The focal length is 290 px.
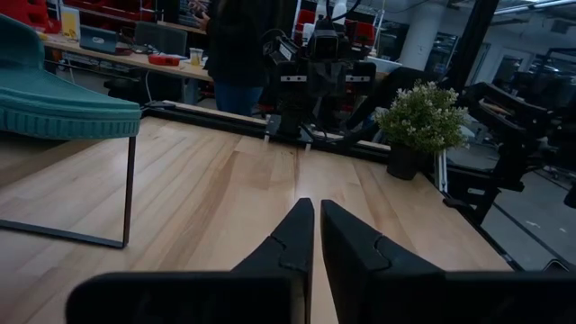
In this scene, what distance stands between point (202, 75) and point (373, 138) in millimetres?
1551

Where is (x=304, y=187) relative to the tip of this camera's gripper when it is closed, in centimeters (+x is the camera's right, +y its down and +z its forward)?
(1.9, 2.6, 45.9)

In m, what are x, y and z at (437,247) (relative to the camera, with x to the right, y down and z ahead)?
(0.244, 0.136, 0.477)

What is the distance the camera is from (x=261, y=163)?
56.8cm

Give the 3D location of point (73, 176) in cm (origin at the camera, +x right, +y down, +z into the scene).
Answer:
(-30.0, 1.7, 39.9)

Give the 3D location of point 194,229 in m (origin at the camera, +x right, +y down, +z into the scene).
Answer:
(-0.116, 0.078, 0.354)

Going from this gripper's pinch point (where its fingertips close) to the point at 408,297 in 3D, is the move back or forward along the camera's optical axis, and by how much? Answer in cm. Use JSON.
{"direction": "back", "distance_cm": 6.6}

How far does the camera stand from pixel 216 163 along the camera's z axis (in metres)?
0.527

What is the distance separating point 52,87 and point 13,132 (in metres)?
0.053

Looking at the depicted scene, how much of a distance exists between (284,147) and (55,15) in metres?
2.648

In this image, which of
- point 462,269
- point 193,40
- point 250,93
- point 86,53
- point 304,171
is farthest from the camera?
point 193,40

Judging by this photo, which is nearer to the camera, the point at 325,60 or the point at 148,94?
the point at 325,60

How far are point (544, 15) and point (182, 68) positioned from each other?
4.921 m

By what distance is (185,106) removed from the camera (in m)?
0.909

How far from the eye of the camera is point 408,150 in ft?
2.321

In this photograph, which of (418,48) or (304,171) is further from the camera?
(418,48)

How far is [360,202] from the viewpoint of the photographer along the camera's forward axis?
22.19 inches

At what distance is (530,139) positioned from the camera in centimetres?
74.6

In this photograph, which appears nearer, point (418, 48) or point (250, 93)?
point (250, 93)

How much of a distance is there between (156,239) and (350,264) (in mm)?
308

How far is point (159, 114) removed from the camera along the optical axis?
808 mm

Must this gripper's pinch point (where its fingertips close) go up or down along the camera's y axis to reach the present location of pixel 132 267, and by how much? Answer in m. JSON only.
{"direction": "down", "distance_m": 0.082}

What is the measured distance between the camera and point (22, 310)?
22.6 centimetres

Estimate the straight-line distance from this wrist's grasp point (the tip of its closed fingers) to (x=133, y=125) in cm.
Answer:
18.1

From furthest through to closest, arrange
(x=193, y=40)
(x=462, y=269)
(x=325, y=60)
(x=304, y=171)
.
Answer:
(x=193, y=40), (x=304, y=171), (x=325, y=60), (x=462, y=269)

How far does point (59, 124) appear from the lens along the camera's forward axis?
0.594ft

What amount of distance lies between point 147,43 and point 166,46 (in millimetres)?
170
